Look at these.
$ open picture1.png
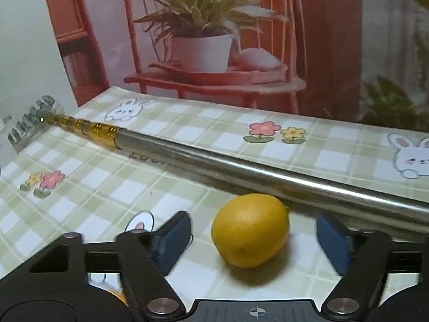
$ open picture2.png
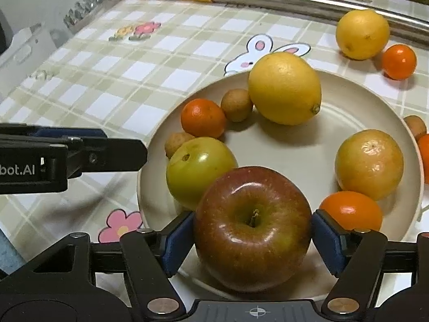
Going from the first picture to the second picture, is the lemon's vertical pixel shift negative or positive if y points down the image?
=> Negative.
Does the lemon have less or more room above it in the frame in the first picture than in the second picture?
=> More.
